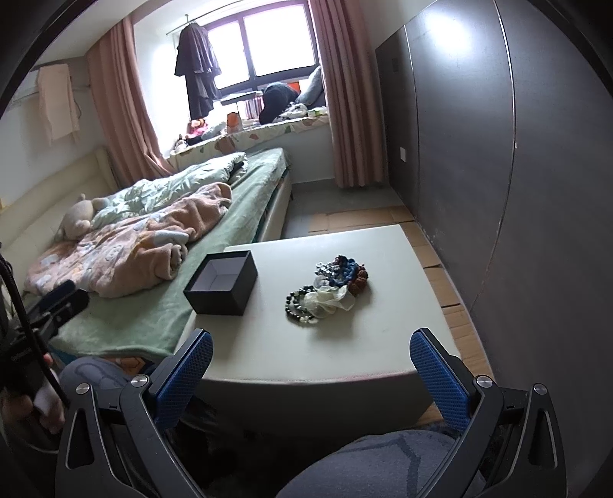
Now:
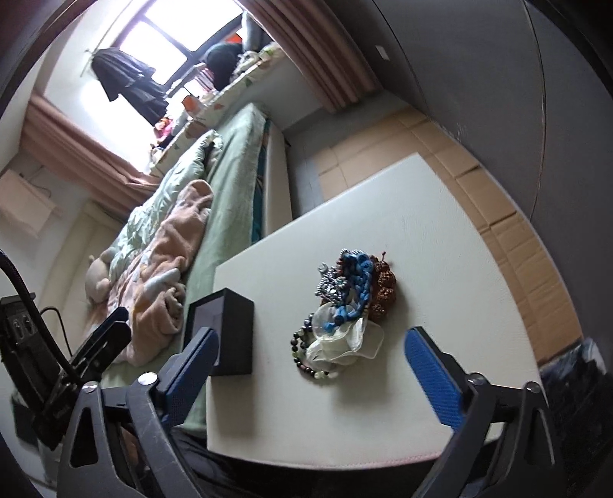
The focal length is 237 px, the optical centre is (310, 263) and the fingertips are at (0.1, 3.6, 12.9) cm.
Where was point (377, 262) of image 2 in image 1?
[359, 266]
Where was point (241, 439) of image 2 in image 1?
[217, 360]
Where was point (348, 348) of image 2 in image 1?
[333, 298]
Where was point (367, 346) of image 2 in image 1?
[344, 302]
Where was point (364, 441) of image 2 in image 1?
[332, 363]
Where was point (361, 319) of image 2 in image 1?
[344, 286]
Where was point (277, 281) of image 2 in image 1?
[281, 265]
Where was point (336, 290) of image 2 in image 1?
[330, 271]
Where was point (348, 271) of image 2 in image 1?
[341, 263]
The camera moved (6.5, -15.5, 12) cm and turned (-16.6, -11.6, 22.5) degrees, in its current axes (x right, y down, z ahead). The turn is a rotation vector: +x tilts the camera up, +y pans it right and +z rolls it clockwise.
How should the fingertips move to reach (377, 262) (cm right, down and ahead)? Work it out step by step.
Same point in image 1: (359, 266)
Lens distortion: small
Corrected for the turn = (359, 266) rotated by (16.6, 11.6, -22.5) degrees = (398, 163)
Parallax in y = 163 - 262 = -99 px
Pixels from centre = 163 - 263 = -100 px
Depth = (focal length · move down - pixels from centre · move ahead) / parallax = (237 · (-15.5) - (-100) · 12) / (-99) = (-3673.5 - (-1200)) / (-99) = -2473.5 / (-99) = 25.0 cm
Right of the camera ≈ 7.2 cm
Down from the camera ≈ -0.2 cm
Offset = (right, down, depth) - fingertips = (7.2, -0.2, 25.0) - (0.1, 3.6, 12.9) = (7.1, -3.8, 12.1) cm
Between the fingers? no
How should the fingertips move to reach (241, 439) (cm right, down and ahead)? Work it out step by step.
Same point in image 1: (217, 360)
Lens distortion: too large to triangulate
Depth ≈ 24.7 cm
Right of the camera ≈ -9.4 cm
Down from the camera ≈ 23.9 cm
Offset = (right, down, depth) - fingertips = (-9.4, 23.9, 24.7) - (0.1, 3.6, 12.9) = (-9.5, 20.3, 11.8) cm
Between the fingers? no
